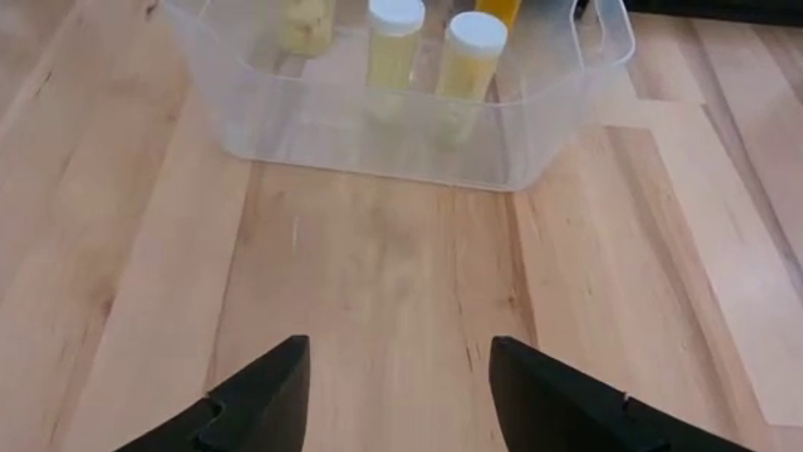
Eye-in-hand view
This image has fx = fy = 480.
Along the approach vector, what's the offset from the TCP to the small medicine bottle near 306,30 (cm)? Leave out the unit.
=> 24.1
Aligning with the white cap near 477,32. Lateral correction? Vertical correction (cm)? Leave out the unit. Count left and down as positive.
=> (-4.2, -8.1)
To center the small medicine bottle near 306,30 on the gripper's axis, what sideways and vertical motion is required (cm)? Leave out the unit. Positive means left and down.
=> (4.5, -9.1)
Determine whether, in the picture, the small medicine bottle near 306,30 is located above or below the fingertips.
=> above
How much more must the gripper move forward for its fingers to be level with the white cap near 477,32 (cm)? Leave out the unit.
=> 14.7
